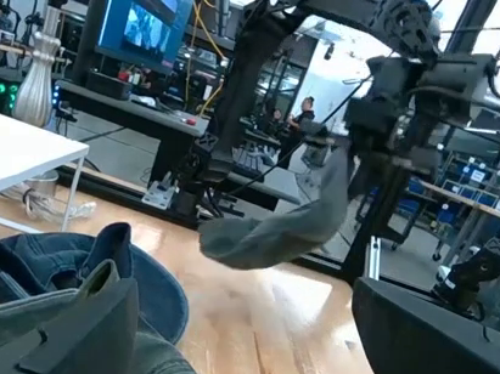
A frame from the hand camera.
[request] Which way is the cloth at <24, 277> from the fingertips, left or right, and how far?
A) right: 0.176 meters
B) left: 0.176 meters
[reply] B
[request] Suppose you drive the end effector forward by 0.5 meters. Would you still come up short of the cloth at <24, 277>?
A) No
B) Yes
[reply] A
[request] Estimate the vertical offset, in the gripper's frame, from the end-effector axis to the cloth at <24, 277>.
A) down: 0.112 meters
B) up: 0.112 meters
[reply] A
